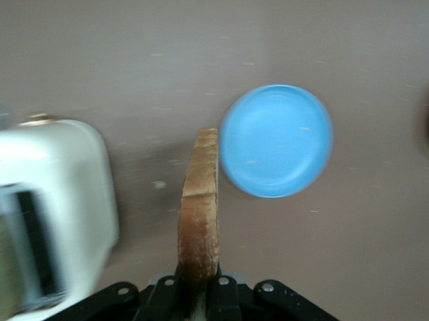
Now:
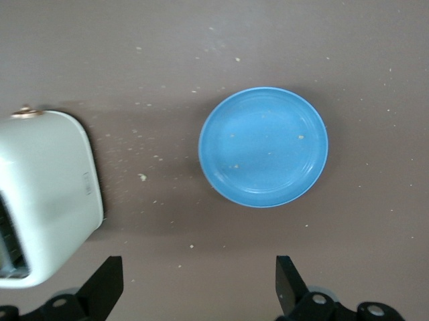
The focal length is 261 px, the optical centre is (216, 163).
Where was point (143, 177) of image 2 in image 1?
[160, 185]
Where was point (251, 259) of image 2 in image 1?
[269, 256]
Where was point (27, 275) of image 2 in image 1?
[59, 302]
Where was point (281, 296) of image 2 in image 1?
on the gripper
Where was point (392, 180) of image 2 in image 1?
[374, 159]
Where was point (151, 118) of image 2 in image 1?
[169, 121]
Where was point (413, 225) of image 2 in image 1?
[393, 196]
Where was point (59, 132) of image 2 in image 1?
[82, 137]
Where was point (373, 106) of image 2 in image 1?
[354, 99]
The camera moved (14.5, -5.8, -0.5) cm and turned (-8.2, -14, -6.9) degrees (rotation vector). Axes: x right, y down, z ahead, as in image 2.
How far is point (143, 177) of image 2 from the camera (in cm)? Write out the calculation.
Match in image 1: (160, 185)
Lens distortion: small
Without the rotation = (160, 185) rotated by (8.2, 14, 6.9) degrees = (225, 144)
Shift in x = 225 - 143 = 82 px
Pixels from centre = 225 - 216 = 9 px
Depth = (focal length * move right - pixels from centre * move ahead) / shift = (261 * 14.5 - 9 * (-0.5)) / 82 = (3784.5 - (-4.5)) / 82 = 3789 / 82 = 46.2 cm
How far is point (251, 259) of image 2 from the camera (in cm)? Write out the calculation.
Match in image 1: (269, 256)
Lens distortion: small
Without the rotation = (269, 256) rotated by (8.2, 14, 6.9) degrees = (326, 231)
Shift in x = 326 - 251 = 75 px
Pixels from centre = 326 - 216 = 110 px
Depth = (focal length * move right - pixels from centre * move ahead) / shift = (261 * 14.5 - 110 * (-0.5)) / 75 = (3784.5 - (-55)) / 75 = 3839.5 / 75 = 51.2 cm
